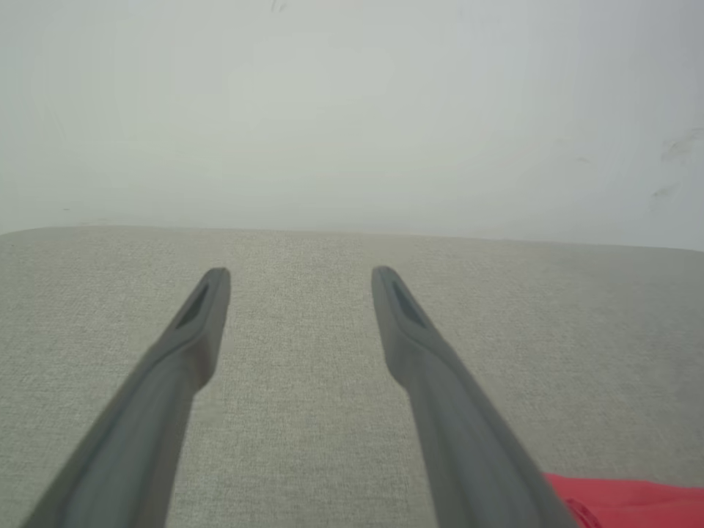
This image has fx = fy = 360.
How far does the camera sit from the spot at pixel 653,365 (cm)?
32.4 centimetres.
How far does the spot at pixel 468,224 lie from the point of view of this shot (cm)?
71.6 centimetres.
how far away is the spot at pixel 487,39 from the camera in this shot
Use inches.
21.1 inches.
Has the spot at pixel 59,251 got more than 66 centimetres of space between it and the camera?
No.
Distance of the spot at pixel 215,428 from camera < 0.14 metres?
No.
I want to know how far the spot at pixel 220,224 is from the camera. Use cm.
64.7 centimetres.
